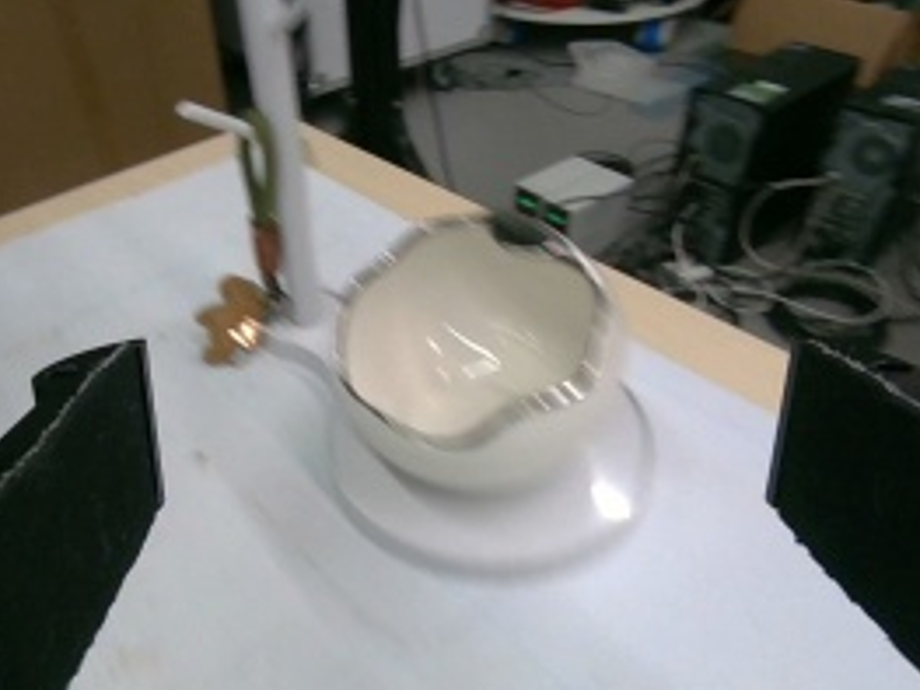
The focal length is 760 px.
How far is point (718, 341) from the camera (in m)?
0.467
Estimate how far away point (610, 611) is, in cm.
32.7
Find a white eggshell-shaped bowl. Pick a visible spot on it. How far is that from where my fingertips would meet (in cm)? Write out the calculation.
Where the fingertips would meet: at (443, 393), depth ≈ 11.2 cm
White eggshell-shaped bowl: at (480, 323), depth ≈ 38.0 cm
Ahead = object depth − fingertip depth = 38.0 − 11.2 = 26.8 cm
Right of the fingertips ≈ 4.0 cm
Down from the fingertips ≈ -1.9 cm
Total distance = √(ahead² + right² + down²) = √(26.8² + 4.0² + (-1.9)²) = 27.2 cm
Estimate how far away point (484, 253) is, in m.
0.375
